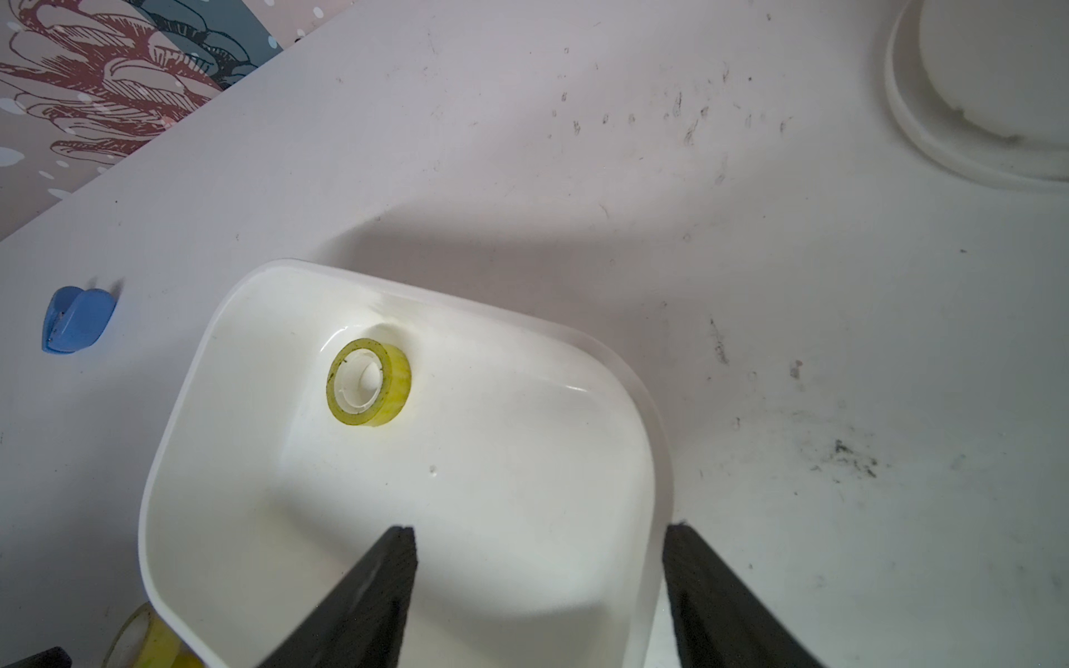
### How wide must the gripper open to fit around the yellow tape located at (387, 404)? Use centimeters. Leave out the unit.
5.2

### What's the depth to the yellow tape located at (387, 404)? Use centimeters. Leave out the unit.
21.7

